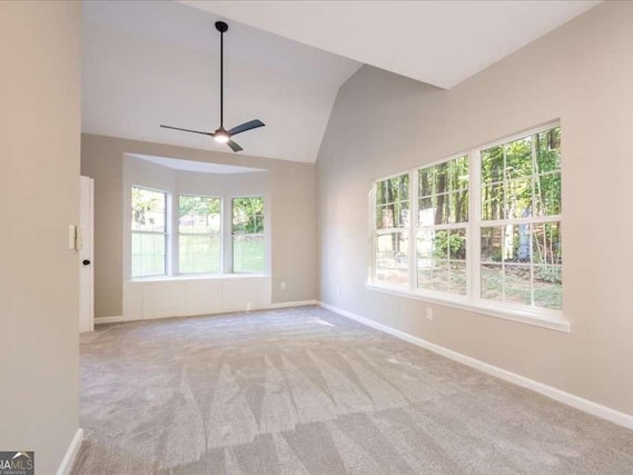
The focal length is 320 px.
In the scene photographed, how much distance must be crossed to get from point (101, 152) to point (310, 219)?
3663 millimetres

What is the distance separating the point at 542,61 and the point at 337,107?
136 inches

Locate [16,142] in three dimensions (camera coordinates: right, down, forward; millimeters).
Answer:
(-1142, -359, 1213)

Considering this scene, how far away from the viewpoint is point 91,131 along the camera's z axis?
4.81 metres

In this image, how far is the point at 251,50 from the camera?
4.28m

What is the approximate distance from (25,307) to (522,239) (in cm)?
341

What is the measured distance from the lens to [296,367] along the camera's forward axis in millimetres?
3117

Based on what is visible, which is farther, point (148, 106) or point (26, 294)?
point (148, 106)

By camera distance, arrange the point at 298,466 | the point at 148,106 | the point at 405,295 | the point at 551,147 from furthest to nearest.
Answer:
the point at 148,106
the point at 405,295
the point at 551,147
the point at 298,466

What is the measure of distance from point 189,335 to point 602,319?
170 inches

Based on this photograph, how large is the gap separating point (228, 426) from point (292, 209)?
4550 millimetres

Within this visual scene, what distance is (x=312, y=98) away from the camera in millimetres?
5408

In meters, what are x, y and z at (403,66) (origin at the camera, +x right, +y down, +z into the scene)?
(0.81, -1.58, 2.91)

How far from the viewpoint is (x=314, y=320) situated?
501cm

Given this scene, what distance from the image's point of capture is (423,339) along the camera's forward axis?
3.69m

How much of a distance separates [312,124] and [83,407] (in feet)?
16.6

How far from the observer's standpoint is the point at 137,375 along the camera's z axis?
2955 millimetres

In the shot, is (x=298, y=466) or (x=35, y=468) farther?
(x=298, y=466)

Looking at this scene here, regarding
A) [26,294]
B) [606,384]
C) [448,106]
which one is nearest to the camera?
[26,294]

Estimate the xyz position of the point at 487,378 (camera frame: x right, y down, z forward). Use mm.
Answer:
(1552, 1279, 2838)

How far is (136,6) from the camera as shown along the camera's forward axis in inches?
136

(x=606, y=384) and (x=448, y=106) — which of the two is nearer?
(x=606, y=384)

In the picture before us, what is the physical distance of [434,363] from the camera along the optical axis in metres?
3.22
